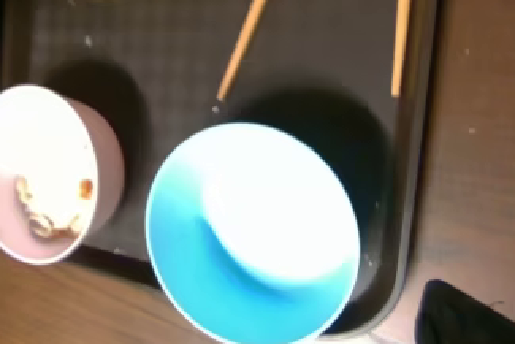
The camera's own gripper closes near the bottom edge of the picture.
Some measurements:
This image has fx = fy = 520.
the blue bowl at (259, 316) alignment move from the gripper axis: Right 40mm; down 139mm
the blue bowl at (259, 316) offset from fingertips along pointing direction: 151mm
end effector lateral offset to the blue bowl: Right 40mm
